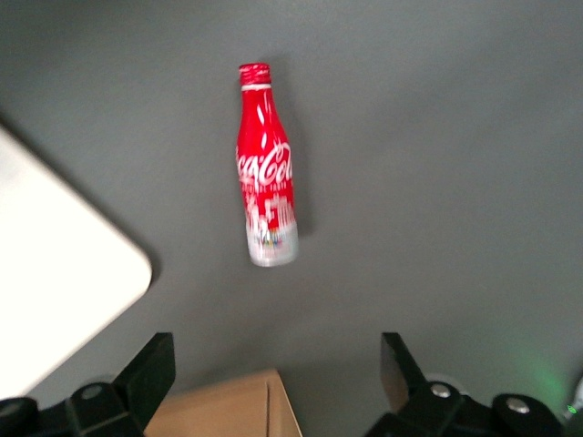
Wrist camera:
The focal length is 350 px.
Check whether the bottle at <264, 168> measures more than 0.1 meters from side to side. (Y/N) N
